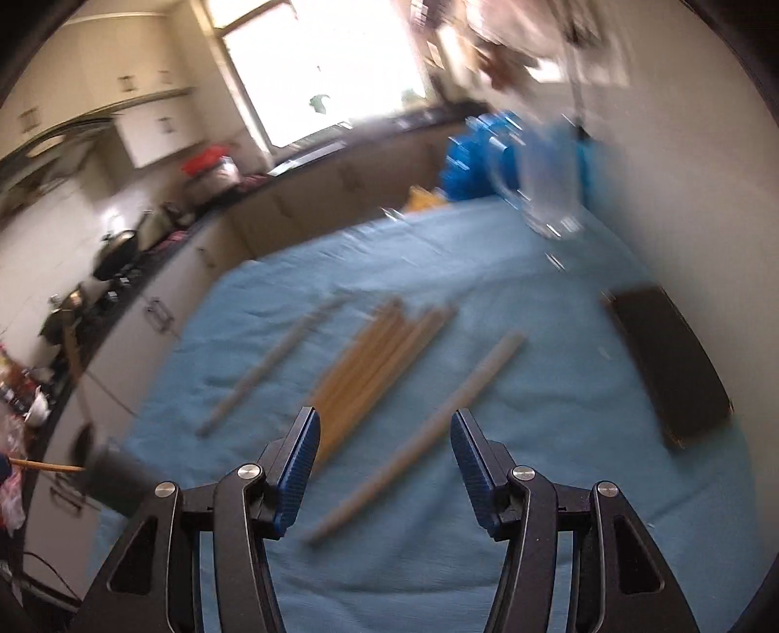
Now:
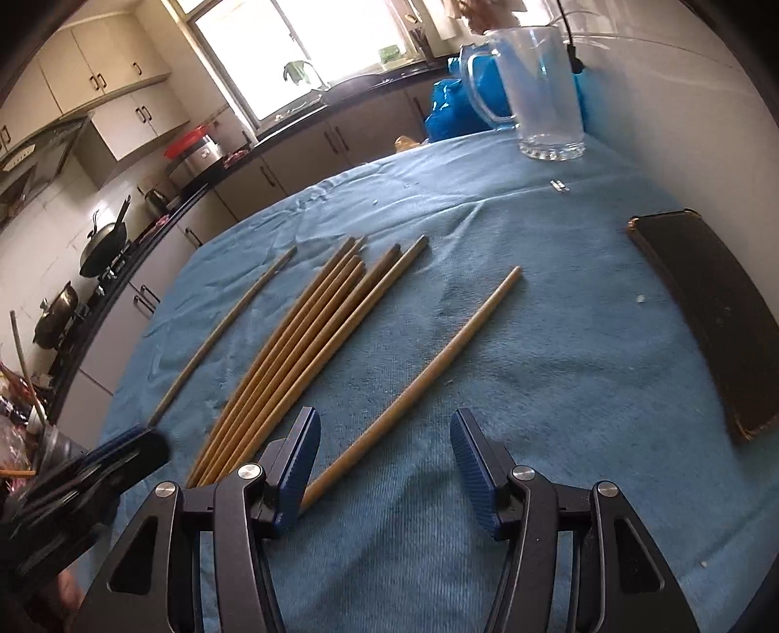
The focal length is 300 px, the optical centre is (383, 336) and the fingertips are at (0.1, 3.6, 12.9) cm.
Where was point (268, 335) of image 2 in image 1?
[331, 368]
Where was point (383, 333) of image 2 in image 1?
[423, 376]
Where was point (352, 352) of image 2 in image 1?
[401, 390]
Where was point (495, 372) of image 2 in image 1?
[502, 402]
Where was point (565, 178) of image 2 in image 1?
[564, 256]
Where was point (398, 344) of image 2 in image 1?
[437, 383]
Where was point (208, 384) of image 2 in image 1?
[270, 403]
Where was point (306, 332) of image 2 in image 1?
[365, 371]
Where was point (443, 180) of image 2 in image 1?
[465, 247]
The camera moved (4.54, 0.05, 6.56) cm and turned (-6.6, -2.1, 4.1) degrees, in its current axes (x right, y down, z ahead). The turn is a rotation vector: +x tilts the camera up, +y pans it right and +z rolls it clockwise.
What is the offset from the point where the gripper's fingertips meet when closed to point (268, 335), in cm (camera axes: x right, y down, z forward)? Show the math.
Match in image 1: (331, 368)
Lens distortion: small
With the camera's turn undone = (331, 368) rotated by (6.6, 2.1, -4.1) degrees = (344, 336)
Parallax in x = 344 - 268 = 76 px
Pixels from centre = 344 - 383 = -39 px
Depth = (focal length · move right - pixels from centre · move ahead) / parallax = (300 · 4.54 - (-39) · 6.56) / 76 = (1362 - (-255.84)) / 76 = 1617.84 / 76 = 21.3 cm
Right of the camera ≈ -8.7 cm
Down from the camera ≈ 0.0 cm
Offset = (right, down, depth) - fingertips = (-8.7, 0.0, 21.3) - (0.1, 3.6, 12.9) = (-8.8, -3.6, 8.4) cm
Would the fingertips close on that exact spot? no
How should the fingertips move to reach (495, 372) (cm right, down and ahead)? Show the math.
Match in image 1: (502, 402)
Lens distortion: too large to triangulate
Depth by eye ≈ 13.3 cm
Right of the camera ≈ 5.2 cm
Down from the camera ≈ 1.7 cm
Offset = (right, down, depth) - fingertips = (5.2, 1.7, 13.3) - (0.1, 3.6, 12.9) = (5.1, -1.9, 0.4) cm
Would the fingertips close on that exact spot? no
